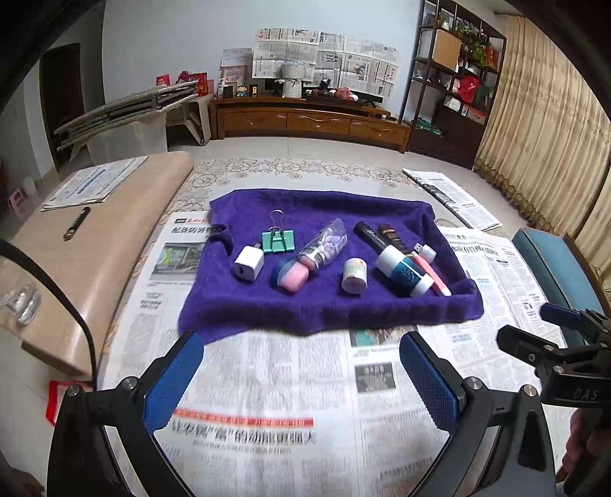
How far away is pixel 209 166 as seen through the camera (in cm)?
49.2

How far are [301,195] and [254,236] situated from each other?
0.103 metres

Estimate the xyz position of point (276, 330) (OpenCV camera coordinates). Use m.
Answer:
(-0.026, 0.067, 0.238)

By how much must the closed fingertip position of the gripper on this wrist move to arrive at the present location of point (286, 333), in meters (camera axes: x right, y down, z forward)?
(-0.016, 0.035, 0.106)

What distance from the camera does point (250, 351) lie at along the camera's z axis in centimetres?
21.8

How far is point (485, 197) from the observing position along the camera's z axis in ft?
5.424

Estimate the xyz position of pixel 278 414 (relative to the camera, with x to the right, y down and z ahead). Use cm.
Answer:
(-2.1, 13.3, 17.9)

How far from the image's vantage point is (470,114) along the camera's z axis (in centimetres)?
162.9

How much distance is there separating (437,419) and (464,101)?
2.807m

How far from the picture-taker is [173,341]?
0.213 m

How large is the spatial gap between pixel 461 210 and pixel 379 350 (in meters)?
0.434

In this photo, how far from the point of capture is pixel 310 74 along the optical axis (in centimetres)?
152.9

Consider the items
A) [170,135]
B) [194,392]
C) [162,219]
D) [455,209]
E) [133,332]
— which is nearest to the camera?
[194,392]

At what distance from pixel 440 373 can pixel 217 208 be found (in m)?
0.334

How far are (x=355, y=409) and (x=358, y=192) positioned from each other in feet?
1.289

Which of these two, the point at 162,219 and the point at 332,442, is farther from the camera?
the point at 162,219

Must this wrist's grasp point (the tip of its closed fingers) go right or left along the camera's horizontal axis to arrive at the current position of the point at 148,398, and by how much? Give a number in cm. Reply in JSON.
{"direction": "left", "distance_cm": 5.1}

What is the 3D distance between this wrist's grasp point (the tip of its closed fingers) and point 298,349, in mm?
106

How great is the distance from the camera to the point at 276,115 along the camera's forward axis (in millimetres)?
1693

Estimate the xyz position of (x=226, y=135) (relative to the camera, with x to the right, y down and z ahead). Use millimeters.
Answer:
(-679, -1175, 1815)

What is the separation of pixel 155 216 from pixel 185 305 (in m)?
0.206

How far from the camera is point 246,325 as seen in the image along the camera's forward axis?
23.0cm

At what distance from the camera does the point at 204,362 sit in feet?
0.670

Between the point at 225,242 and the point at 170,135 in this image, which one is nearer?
the point at 225,242

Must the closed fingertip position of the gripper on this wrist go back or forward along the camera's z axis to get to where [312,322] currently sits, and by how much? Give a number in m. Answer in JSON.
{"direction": "forward", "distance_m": 0.095}

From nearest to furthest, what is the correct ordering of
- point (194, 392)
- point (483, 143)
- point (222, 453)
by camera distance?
1. point (222, 453)
2. point (194, 392)
3. point (483, 143)

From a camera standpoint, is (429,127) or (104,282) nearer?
(104,282)
